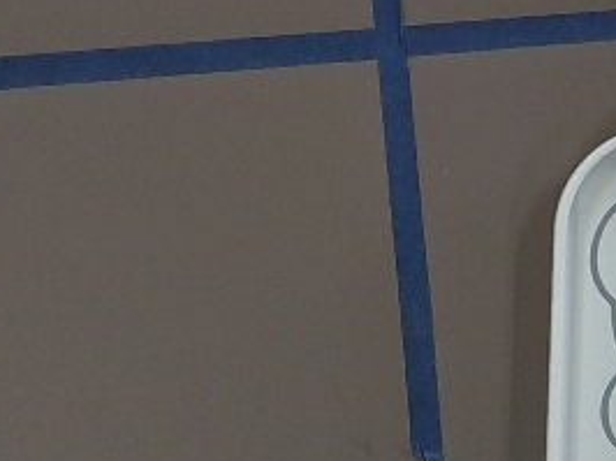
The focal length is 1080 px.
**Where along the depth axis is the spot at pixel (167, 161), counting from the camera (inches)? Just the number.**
13.5

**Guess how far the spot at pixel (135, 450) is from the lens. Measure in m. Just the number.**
0.350

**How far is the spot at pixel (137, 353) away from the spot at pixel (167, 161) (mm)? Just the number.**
60

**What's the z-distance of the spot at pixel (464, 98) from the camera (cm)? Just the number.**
34.3

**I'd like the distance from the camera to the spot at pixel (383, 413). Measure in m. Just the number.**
0.350

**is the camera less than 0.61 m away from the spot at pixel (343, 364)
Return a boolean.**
true

